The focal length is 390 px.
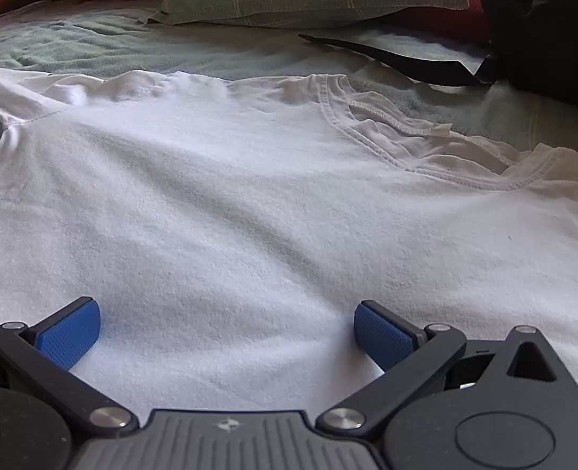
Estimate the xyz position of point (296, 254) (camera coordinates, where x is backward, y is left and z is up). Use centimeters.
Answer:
(-16.7, -0.3, -0.8)

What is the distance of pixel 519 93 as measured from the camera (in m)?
0.345

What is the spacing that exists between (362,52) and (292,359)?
0.351m

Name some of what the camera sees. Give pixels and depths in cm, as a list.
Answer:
- white T-shirt [242, 219]: 18.1 cm

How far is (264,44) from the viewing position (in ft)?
1.358

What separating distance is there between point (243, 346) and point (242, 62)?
1.040 feet

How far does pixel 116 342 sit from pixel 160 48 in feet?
1.276

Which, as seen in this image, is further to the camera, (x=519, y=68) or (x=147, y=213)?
(x=519, y=68)

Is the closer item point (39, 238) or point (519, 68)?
point (39, 238)

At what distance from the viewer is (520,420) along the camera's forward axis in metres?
0.054

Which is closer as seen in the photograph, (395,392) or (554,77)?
(395,392)

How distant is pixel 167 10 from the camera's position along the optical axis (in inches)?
20.29

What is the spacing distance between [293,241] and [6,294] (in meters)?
0.129

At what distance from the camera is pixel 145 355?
0.419 ft

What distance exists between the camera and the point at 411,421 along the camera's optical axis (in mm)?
57

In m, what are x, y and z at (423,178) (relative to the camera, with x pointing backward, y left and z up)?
(-0.215, -0.077, 0.031)

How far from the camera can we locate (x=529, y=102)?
1.078ft

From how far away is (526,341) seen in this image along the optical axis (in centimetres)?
8.5
